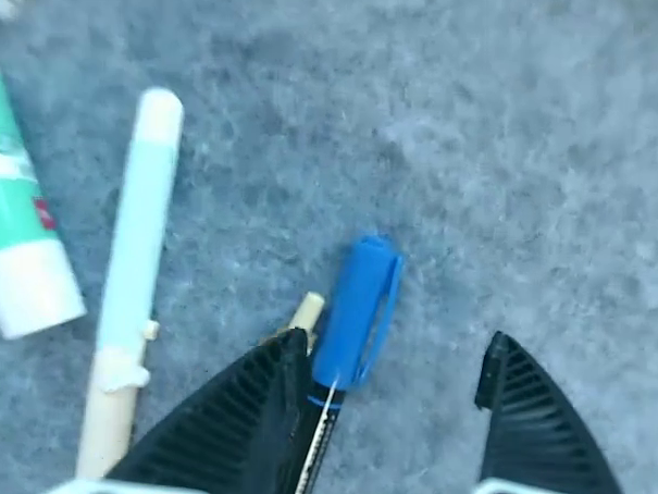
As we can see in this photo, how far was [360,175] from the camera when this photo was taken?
0.136 meters

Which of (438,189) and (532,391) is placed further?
(438,189)

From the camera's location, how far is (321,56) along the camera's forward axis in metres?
0.137

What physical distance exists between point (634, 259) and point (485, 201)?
4.4 centimetres

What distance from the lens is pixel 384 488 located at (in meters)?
0.138

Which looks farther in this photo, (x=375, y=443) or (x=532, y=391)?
(x=375, y=443)

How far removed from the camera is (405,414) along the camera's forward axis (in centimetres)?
13.7

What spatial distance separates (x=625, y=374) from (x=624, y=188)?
5.2 cm

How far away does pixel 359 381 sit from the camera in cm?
13.4

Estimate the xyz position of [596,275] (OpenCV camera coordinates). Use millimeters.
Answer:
(74, 8, 134)

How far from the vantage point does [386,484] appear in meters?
0.138

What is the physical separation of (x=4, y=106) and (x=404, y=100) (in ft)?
0.354

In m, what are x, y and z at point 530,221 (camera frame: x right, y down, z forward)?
(0.056, -0.007, 0.135)

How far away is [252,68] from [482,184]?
72mm

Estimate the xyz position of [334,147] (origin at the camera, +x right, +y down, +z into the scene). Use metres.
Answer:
(0.002, -0.028, 0.137)

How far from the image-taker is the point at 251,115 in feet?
0.453

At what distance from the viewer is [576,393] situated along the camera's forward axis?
0.442 ft

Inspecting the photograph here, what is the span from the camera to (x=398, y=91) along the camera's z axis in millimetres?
136

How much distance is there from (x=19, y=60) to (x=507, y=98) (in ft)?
0.452

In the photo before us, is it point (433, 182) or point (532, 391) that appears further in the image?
point (433, 182)

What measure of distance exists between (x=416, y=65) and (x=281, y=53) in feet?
0.124
